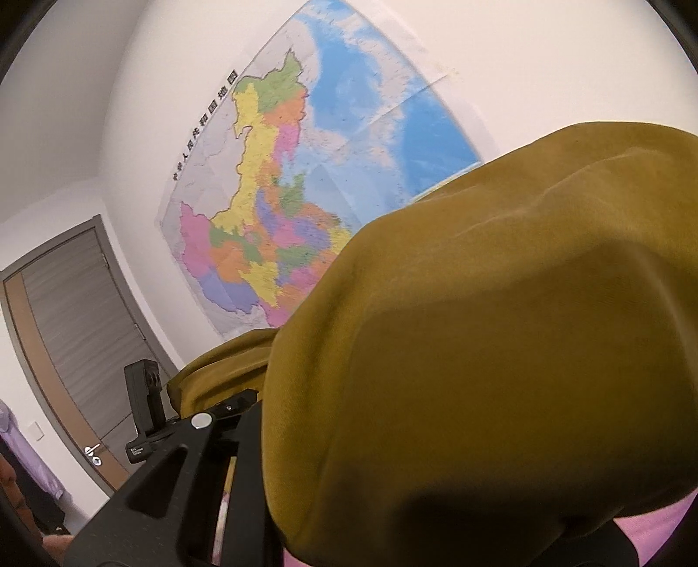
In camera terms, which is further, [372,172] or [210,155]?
[210,155]

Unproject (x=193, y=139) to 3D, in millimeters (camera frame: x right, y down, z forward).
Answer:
(-385, -351, 509)

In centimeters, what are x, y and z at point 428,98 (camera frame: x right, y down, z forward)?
(10.4, -24.8, 29.2)

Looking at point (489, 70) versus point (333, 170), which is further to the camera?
point (333, 170)

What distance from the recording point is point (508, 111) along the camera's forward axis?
0.252 metres

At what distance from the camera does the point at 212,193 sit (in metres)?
0.554

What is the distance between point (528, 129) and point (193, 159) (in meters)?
0.690

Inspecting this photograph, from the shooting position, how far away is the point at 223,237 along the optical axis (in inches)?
23.75

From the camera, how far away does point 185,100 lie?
47.0 centimetres

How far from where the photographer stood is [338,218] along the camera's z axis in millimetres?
439

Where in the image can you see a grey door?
(74, 332)

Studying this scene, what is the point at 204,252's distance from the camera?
26.46 inches

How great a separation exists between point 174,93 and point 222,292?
603 mm

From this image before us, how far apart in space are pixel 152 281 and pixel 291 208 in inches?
38.91

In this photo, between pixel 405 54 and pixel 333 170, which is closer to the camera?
pixel 405 54

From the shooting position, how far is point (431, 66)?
0.265m

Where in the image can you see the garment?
(480, 349)

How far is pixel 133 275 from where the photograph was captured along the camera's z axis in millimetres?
1157

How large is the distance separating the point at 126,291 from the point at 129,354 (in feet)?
1.239
